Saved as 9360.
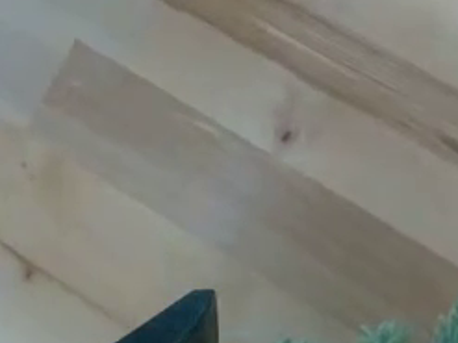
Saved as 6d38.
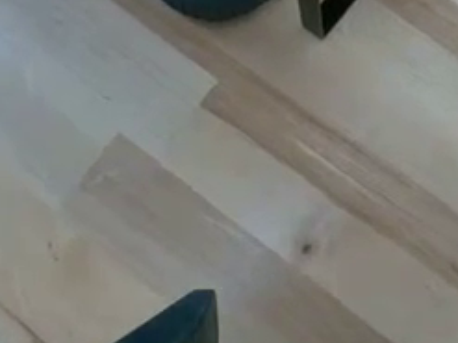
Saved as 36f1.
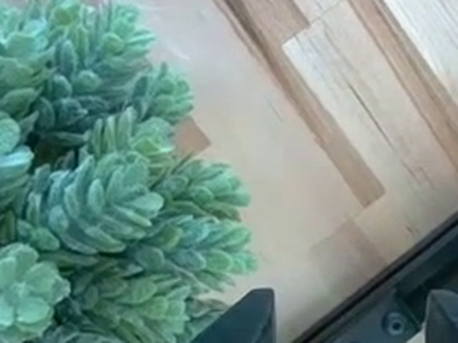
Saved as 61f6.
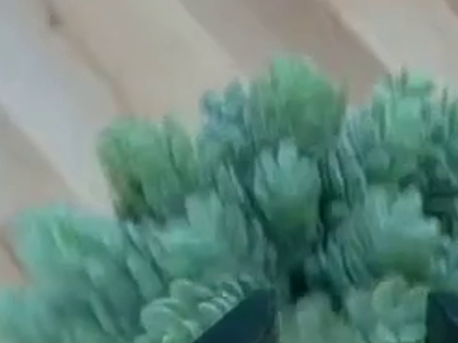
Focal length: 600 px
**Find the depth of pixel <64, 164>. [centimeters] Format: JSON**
{"estimate_cm": 27.8}

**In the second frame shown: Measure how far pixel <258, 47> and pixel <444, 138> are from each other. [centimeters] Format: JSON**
{"estimate_cm": 8.8}

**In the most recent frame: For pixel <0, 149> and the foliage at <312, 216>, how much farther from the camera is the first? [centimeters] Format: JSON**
{"estimate_cm": 15.6}

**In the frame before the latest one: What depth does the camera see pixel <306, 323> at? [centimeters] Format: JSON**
{"estimate_cm": 24.0}

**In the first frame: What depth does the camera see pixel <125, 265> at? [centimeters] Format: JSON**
{"estimate_cm": 25.2}

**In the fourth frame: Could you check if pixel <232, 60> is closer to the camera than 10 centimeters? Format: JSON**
{"estimate": false}

